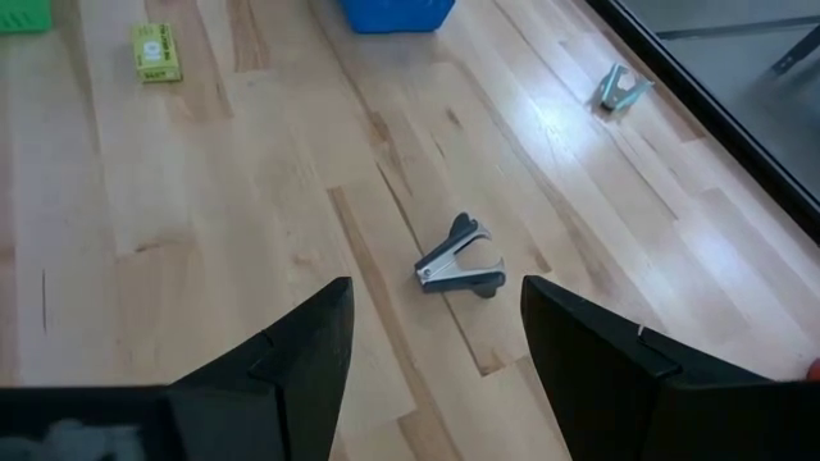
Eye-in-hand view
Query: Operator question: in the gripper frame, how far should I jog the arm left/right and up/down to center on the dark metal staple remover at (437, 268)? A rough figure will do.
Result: It's 1 cm right and 6 cm down in the gripper's frame.
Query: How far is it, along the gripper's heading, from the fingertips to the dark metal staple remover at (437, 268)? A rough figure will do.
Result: Still 15 cm.
